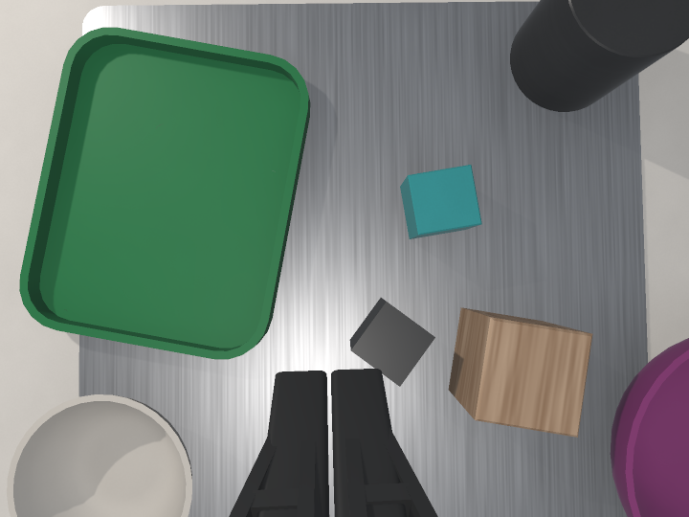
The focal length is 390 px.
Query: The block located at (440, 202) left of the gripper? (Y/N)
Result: N.
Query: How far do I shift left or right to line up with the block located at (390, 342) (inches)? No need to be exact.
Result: 1 inch to the right.
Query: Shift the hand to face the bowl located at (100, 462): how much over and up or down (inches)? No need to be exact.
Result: 5 inches to the left, then 5 inches down.
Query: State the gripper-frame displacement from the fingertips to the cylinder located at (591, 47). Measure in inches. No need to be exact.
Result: 4 inches to the right, then 2 inches up, then 5 inches forward.
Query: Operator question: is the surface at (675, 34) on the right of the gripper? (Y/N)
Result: Y.
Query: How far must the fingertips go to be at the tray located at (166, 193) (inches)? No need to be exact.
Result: 6 inches.
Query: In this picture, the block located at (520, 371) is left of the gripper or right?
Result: Right.
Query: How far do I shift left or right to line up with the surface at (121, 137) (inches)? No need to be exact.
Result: 4 inches to the left.
